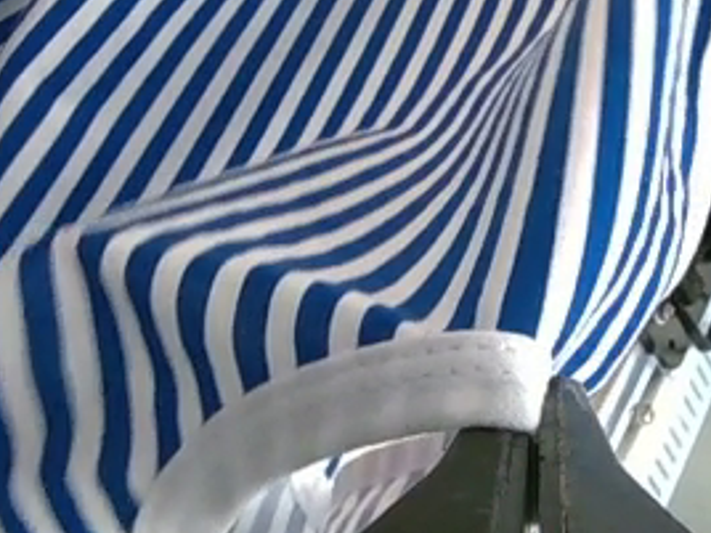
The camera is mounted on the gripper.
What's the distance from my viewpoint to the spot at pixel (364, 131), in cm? 29.2 cm.
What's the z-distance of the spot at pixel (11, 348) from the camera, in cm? 20.4 cm.
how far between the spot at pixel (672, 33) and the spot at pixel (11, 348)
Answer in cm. 14.9 cm.
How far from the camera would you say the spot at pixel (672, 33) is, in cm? 22.1 cm.
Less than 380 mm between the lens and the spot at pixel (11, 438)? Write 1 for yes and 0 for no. 1
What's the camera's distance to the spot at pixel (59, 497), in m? 0.206 m.
